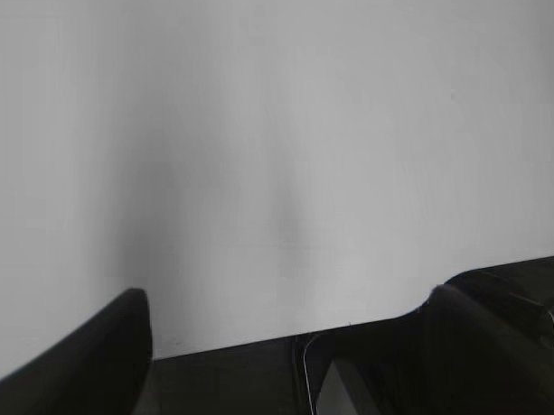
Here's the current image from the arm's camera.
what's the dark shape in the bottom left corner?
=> it looks like one of the gripper's fingers, dark and out of focus.
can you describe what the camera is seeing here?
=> it's a greyscale view of a plain, pale flat surface that fills most of the picture, with soft shadows across it. two dark, blurry gripper fingers poke in at the bottom corners. past the surface's lower edge it's mostly dark, with a thin light-coloured curved line and a paler patch near the bottom.
How far off is the spot at pixel (400, 139) from whoever took this picture in millimetres?
=> 352
how far the table at (232, 295) from the spot at pixel (379, 300)
(in millimetres)
=> 112
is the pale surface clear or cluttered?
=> it's clear, with nothing but faint shadows and maybe a tiny speck on it.
What's the camera depth reading for the table at (232, 295) in millimetres?
=> 346
